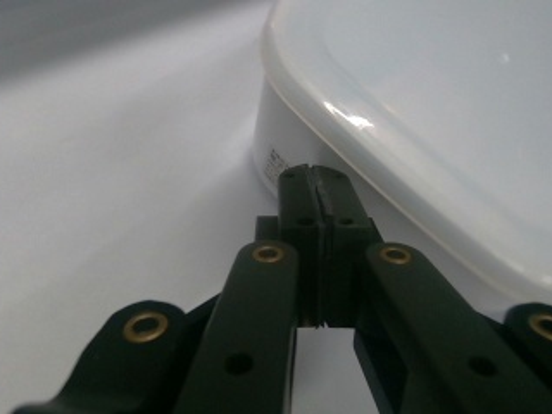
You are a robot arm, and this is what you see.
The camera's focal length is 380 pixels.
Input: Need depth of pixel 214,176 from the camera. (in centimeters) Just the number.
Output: 14.6
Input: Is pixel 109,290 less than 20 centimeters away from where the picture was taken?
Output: yes
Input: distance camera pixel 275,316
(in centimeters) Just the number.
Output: 6.2
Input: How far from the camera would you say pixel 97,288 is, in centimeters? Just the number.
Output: 12.1
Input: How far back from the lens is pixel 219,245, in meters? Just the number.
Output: 0.135
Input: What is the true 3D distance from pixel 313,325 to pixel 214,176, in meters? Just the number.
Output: 0.079
